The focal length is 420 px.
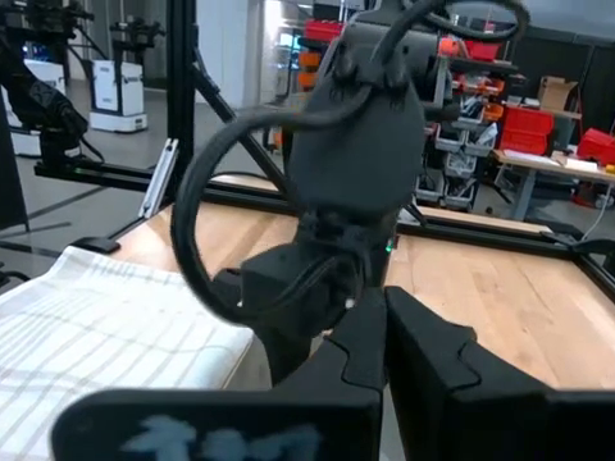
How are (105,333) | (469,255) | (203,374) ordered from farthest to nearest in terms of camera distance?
(469,255) > (105,333) > (203,374)

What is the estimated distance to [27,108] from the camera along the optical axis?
2.264 feet

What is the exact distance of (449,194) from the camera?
2075 mm

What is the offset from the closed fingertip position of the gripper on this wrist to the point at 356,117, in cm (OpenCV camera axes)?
(0.3, -6.9, 7.5)

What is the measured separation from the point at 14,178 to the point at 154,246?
1.971m

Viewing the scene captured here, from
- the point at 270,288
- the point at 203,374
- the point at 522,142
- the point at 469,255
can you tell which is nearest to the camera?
the point at 270,288

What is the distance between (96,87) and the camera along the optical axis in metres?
3.644

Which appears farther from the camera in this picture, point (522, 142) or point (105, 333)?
point (522, 142)

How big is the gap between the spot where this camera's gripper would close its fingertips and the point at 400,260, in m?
0.514

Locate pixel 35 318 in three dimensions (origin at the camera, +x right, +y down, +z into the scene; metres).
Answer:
(-0.234, 0.076, 0.376)

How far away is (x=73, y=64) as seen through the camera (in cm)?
370.4

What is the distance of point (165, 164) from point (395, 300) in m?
0.658

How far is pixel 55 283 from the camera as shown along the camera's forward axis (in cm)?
43.5

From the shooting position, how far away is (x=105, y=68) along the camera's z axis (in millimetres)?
3582

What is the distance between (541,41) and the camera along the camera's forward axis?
3330mm

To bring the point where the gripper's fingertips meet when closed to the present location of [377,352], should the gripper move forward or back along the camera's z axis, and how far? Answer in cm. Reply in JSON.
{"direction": "back", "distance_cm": 4.1}

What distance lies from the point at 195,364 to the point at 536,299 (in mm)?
447

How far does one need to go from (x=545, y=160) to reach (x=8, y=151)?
2.597m

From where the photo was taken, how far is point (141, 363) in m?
0.340

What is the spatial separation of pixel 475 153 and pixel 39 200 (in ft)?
7.838

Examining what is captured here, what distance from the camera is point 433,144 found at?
200.2 centimetres

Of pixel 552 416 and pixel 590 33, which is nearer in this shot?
pixel 552 416

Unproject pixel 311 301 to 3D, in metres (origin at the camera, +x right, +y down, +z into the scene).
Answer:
(0.003, 0.035, 0.207)

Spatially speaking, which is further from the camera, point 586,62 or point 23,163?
point 586,62

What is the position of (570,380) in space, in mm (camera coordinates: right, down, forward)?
(262, 150, 389)

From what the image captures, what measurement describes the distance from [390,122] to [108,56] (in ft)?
13.668

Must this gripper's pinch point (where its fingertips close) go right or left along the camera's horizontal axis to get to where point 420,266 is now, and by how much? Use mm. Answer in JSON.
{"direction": "right", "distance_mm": 146}
